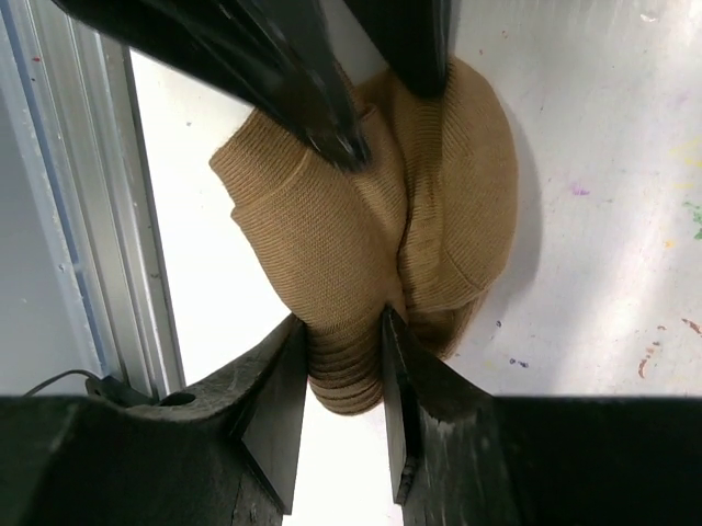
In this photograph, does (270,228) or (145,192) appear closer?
(270,228)

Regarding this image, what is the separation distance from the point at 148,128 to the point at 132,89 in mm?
18

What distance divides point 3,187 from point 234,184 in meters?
0.251

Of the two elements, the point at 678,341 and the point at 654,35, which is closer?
the point at 654,35

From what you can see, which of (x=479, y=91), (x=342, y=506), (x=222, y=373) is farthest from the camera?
(x=342, y=506)

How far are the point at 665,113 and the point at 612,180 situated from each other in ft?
0.064

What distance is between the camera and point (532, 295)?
139 mm

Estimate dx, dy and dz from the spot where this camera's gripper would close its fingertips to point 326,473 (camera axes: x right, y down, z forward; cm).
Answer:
(-1.3, 9.6, 8.1)

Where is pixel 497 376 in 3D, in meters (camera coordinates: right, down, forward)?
(0.050, 0.042, 0.157)

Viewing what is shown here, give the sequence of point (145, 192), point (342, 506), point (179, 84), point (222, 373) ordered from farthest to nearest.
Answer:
point (342, 506), point (145, 192), point (179, 84), point (222, 373)

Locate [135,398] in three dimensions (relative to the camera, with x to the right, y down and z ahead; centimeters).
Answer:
(-15.0, 9.2, 28.5)

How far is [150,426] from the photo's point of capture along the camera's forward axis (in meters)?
0.043

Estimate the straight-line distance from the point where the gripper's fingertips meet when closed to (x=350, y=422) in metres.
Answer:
0.081

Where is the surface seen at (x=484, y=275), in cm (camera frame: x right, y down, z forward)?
(3.5, 0.4, 12.0)

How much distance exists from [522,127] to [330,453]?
18.0 cm

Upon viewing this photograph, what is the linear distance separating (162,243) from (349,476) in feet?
0.506

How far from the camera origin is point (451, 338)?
0.464 feet

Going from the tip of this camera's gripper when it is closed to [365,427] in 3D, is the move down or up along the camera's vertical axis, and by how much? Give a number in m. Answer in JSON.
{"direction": "down", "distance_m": 0.060}

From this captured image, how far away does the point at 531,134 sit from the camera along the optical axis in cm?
12.2

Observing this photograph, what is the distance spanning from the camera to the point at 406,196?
0.129m

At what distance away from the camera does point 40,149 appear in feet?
0.764

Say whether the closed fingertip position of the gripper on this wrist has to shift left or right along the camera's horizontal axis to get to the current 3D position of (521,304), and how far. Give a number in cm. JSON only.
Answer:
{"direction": "right", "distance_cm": 5.9}

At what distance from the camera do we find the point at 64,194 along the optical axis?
0.243 metres

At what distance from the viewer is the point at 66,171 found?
235 millimetres

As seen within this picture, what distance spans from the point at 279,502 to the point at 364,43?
0.423 ft

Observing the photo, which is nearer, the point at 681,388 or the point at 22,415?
the point at 22,415

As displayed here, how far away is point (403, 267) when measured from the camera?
0.447 feet
